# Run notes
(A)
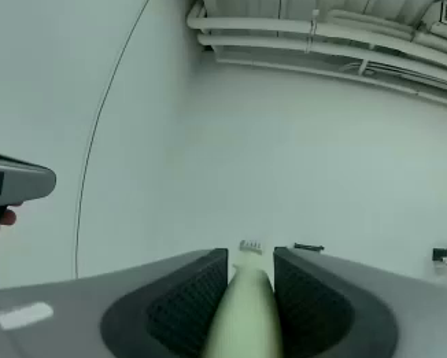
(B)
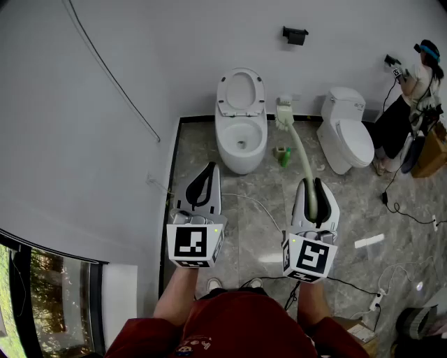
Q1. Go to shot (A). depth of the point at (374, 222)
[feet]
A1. 4.1 feet

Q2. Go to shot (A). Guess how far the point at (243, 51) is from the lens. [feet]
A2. 5.6 feet

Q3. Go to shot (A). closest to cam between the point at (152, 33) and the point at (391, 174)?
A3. the point at (152, 33)

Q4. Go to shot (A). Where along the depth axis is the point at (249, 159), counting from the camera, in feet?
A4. 4.9 feet

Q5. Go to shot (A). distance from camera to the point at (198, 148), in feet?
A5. 5.1 feet

